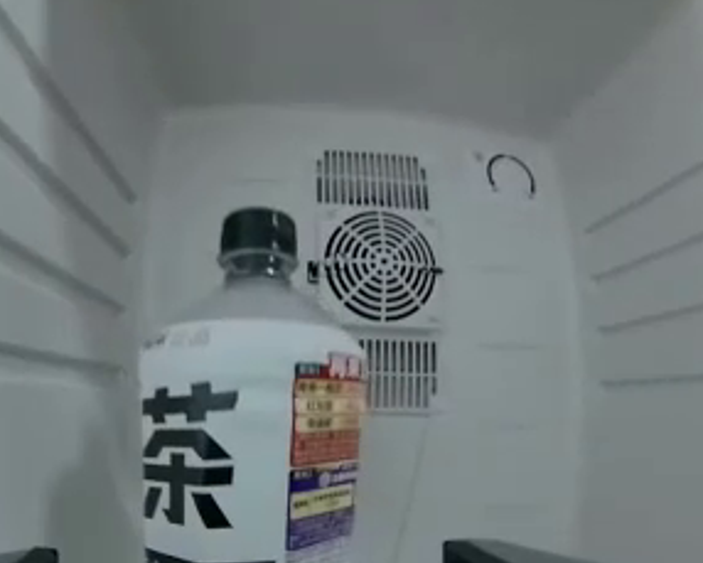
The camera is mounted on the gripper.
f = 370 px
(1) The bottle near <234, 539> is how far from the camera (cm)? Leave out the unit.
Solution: 8.0
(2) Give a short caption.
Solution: Tea bottle inside a fridge
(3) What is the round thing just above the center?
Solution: It is a round vent grille, like a fan cover, on the back wall.
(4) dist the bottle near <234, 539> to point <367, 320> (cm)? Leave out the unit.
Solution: 18.7
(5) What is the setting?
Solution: Inside a white, refrigerator-like compartment
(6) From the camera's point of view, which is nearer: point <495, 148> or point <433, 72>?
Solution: point <433, 72>
